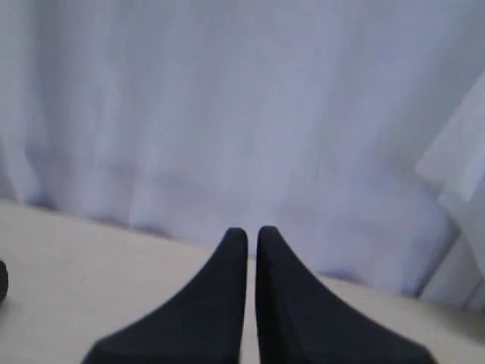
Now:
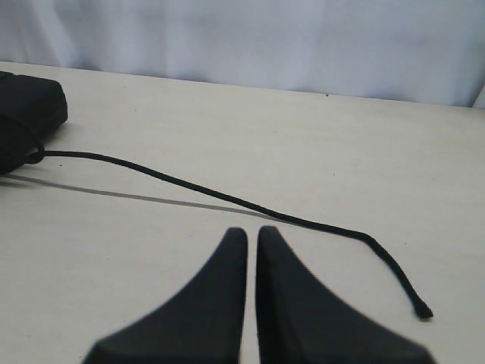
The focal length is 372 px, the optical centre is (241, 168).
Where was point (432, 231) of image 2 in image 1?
out of view
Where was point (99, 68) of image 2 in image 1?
[58, 208]
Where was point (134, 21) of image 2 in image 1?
[104, 172]
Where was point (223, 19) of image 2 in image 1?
[192, 185]
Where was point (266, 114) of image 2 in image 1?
hidden
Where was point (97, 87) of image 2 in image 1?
[51, 232]
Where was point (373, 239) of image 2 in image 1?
out of view
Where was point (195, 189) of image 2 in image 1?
out of view
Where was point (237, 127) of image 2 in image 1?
hidden
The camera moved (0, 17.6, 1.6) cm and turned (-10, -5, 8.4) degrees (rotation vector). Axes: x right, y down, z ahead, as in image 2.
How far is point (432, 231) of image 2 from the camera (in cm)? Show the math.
In image 1: out of view, so can't triangulate
Depth by eye ≈ 40.9 cm
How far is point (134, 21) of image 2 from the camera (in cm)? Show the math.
In image 1: (104, 172)
Lens distortion: small
Corrected for the turn = (104, 172) rotated by (10, 5, -8.4) degrees = (136, 125)
Disparity in y = 125 - 21 = 104 px
Pixels from centre = 125 - 168 = -43 px
Depth = (focal length × move down - pixels from centre × move ahead) / disparity = (372 × 17.6 - (-43) × 1.6) / 104 = (6547.2 - (-68.8)) / 104 = 6616 / 104 = 63.6 cm
